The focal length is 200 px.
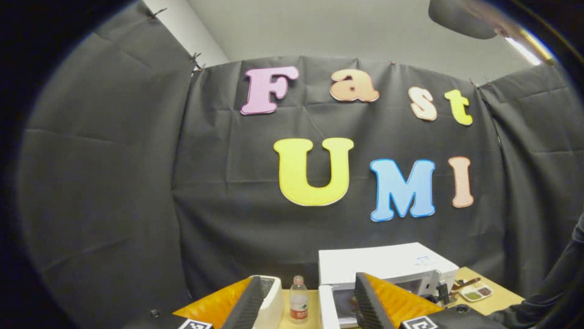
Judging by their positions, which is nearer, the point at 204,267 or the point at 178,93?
the point at 204,267

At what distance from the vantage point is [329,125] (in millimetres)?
905

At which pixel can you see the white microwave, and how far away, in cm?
(384, 262), 49.7 cm

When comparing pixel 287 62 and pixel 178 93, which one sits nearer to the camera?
pixel 178 93

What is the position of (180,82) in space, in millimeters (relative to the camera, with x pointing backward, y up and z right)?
(-899, 552, -639)

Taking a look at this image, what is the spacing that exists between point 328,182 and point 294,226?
0.864ft

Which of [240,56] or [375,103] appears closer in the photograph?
[375,103]

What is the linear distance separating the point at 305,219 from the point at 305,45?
2.37 m

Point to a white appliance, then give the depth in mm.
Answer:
[270, 305], 422 mm

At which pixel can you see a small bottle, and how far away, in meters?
(298, 299), 0.474 meters

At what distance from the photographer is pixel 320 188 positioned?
2.739 feet

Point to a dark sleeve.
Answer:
(554, 283)

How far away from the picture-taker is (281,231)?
78.4 cm

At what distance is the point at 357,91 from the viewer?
37.04 inches

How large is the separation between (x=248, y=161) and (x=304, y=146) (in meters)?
0.26

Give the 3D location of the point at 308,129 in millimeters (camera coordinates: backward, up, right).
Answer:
(-905, 189, 72)

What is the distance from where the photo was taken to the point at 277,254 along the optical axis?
0.76 metres

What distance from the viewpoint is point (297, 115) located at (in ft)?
3.03

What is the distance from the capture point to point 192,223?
0.80 metres

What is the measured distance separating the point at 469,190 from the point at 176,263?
1618mm

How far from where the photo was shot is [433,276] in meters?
0.38
